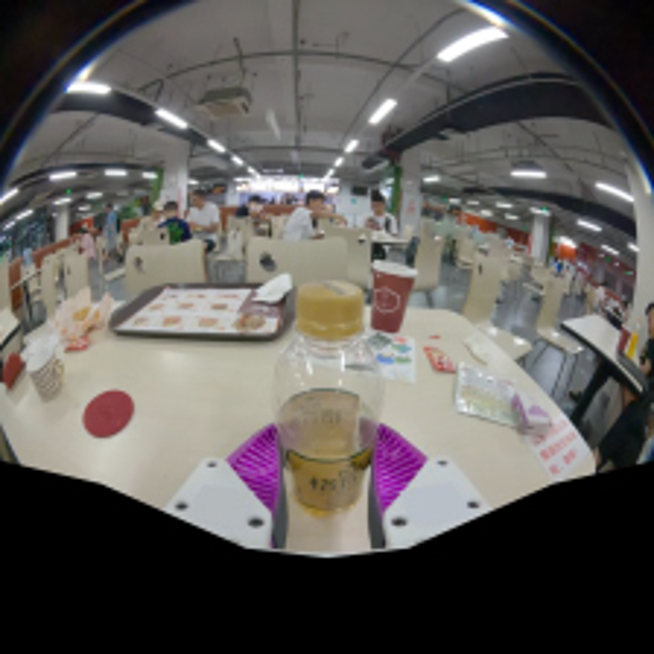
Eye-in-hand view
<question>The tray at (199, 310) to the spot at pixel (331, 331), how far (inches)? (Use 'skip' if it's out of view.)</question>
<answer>About 19.5 in</answer>
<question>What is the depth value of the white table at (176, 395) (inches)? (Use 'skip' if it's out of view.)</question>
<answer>About 10.9 in</answer>
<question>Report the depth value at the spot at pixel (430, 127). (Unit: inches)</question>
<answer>About 126.8 in</answer>
